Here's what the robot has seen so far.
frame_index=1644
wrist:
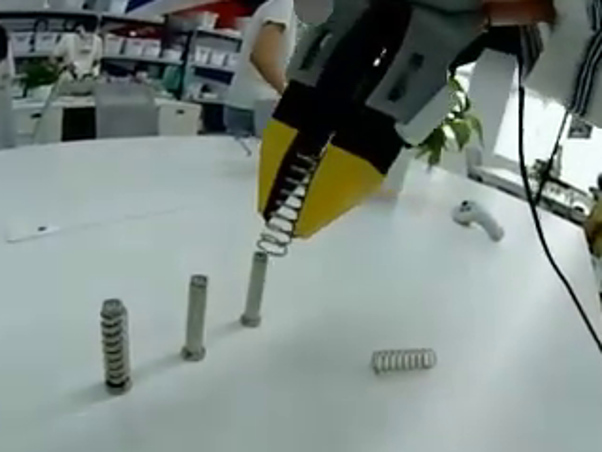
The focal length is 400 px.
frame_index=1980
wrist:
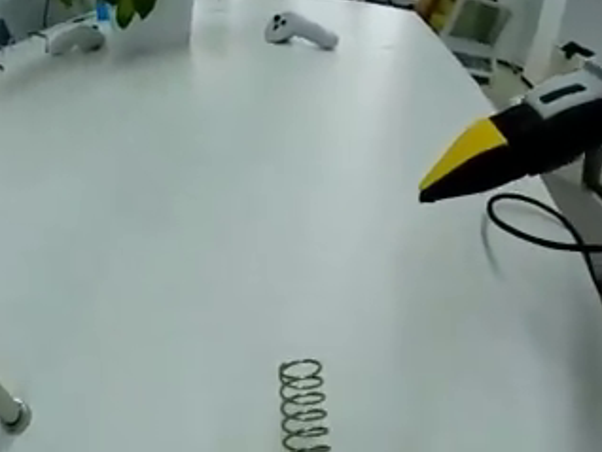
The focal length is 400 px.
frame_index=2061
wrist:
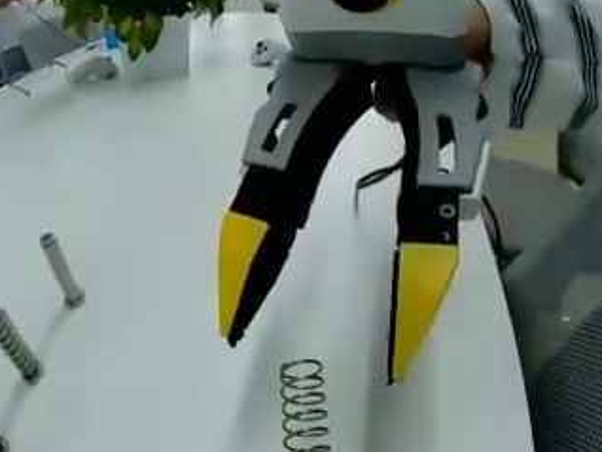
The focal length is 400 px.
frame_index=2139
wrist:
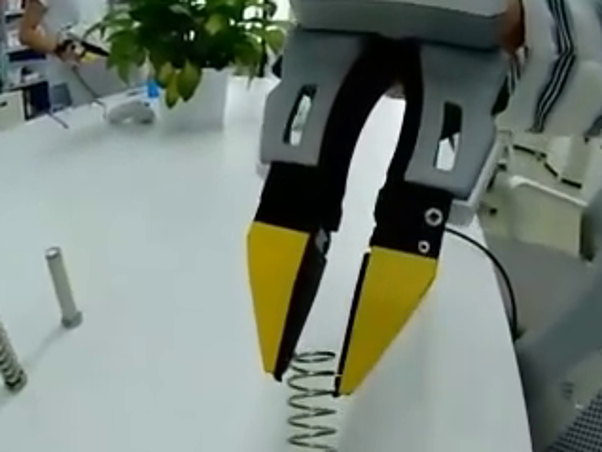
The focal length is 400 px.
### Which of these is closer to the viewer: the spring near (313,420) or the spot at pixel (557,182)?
The spring near (313,420)

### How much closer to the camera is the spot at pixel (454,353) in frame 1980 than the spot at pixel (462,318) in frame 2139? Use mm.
113 mm

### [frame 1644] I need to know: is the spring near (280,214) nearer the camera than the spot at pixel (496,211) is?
Yes

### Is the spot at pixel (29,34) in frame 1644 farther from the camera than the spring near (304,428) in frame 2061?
Yes

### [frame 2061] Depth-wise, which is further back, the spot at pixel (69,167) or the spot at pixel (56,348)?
The spot at pixel (69,167)

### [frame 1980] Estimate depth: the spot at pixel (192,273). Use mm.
202 mm

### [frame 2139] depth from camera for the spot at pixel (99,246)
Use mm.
346 mm

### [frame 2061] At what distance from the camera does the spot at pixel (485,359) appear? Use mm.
226 mm

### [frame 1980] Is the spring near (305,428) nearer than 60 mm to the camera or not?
No

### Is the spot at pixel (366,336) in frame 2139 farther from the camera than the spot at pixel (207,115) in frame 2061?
No

